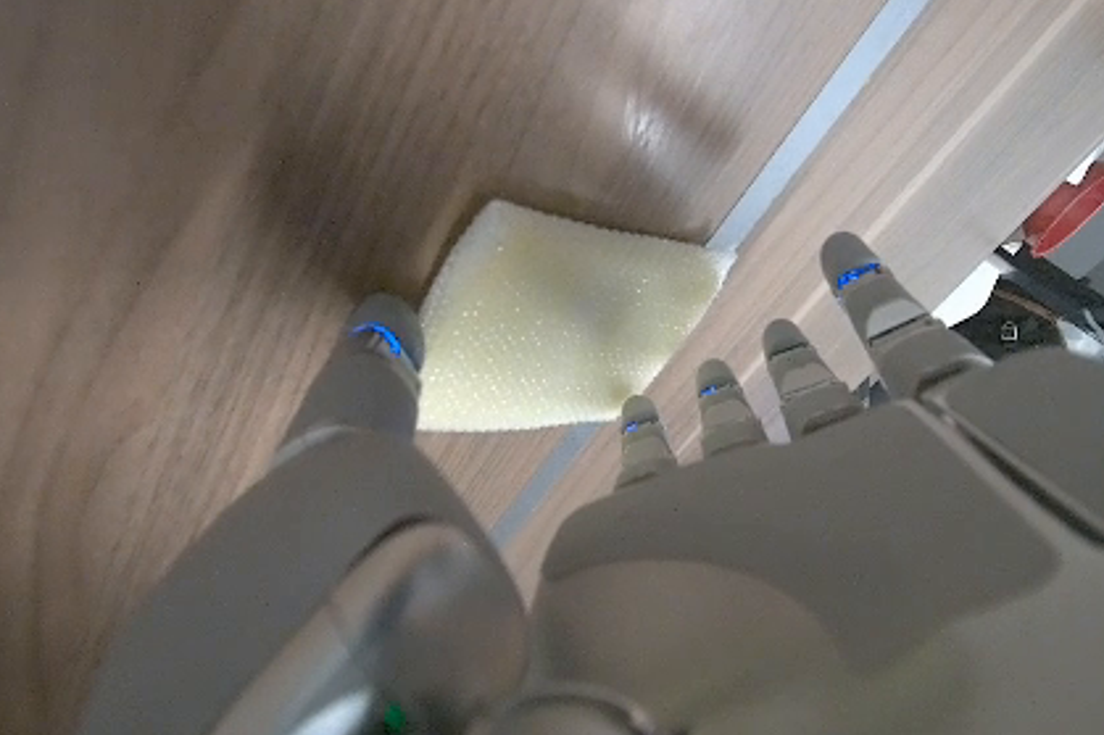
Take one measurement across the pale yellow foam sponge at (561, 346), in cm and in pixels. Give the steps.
Real size ≈ 6.6 cm
Edges: (544, 426), (589, 228)
Size in pixels = sqrt((589 - 544)^2 + (426 - 228)^2) = 203 px
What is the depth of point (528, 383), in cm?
17.9
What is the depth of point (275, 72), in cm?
10.6
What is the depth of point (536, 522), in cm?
30.0
